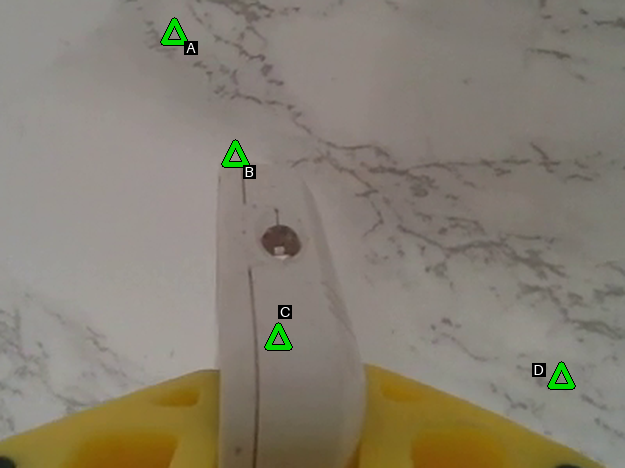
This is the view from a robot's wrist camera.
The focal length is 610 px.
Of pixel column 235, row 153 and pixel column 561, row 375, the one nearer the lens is pixel column 561, row 375.
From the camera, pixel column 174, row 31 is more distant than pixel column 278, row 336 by eight centimetres.
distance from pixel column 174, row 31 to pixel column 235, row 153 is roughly three centimetres
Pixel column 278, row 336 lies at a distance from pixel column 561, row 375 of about eight centimetres.
